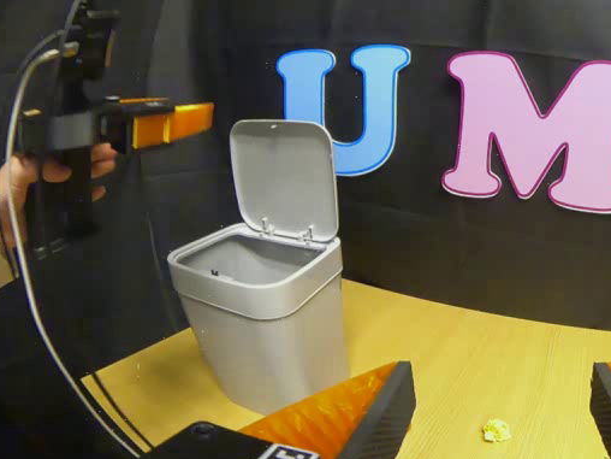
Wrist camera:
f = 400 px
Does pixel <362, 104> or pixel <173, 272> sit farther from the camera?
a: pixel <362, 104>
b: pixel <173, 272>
a: pixel <362, 104>
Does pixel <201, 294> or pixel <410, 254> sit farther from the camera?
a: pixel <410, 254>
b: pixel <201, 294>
a: pixel <410, 254>
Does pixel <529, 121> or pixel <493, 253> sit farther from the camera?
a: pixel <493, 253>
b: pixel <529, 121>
a: pixel <493, 253>
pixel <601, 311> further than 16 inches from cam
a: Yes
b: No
a: Yes
